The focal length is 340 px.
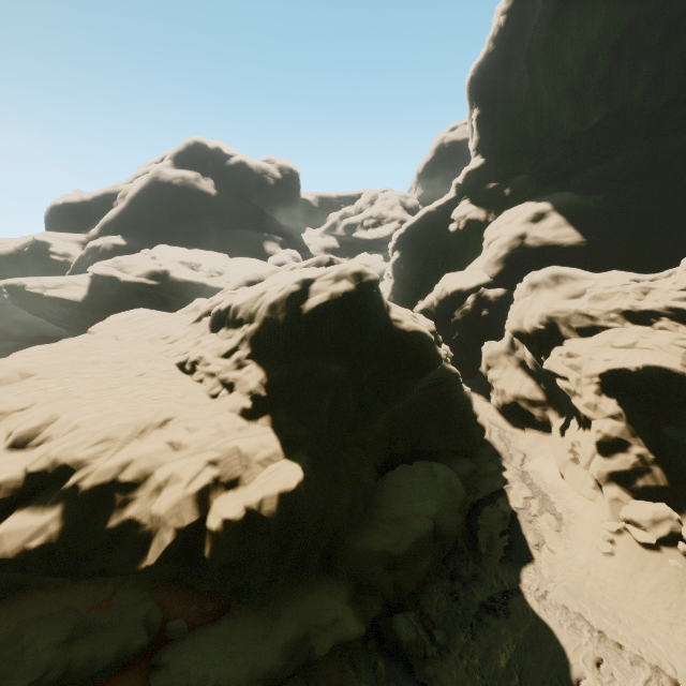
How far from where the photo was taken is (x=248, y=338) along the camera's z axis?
13.6m

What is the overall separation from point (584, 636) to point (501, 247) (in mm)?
29506

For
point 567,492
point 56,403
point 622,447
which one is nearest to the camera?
point 56,403

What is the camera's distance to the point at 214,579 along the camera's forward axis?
899 centimetres

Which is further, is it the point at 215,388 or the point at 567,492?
the point at 567,492

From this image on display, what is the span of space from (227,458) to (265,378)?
304 centimetres

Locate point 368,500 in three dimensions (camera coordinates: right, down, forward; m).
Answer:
(0.98, 6.12, 13.37)

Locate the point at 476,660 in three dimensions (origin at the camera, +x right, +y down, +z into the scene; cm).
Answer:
(381, 906, 978)

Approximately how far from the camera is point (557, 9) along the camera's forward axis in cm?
3083

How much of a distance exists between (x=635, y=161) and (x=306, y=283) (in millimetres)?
35814

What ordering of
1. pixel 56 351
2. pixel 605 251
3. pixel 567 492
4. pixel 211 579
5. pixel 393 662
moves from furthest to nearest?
pixel 605 251 → pixel 56 351 → pixel 567 492 → pixel 393 662 → pixel 211 579

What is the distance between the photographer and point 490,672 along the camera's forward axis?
374 inches

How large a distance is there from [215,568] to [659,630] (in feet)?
44.3

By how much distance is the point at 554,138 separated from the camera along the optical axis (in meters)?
38.3

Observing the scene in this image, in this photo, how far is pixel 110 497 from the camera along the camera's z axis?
8.99 metres

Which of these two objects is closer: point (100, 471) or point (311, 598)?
point (100, 471)

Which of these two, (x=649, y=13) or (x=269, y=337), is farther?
(x=649, y=13)

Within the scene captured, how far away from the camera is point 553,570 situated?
1279cm

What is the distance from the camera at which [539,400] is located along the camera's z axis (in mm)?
24094

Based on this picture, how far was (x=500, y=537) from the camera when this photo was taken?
14.4 metres

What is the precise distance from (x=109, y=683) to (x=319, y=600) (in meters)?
5.45

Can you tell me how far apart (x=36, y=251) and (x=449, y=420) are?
270 ft

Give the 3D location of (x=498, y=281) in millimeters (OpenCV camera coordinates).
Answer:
(14962, -5913, 32906)
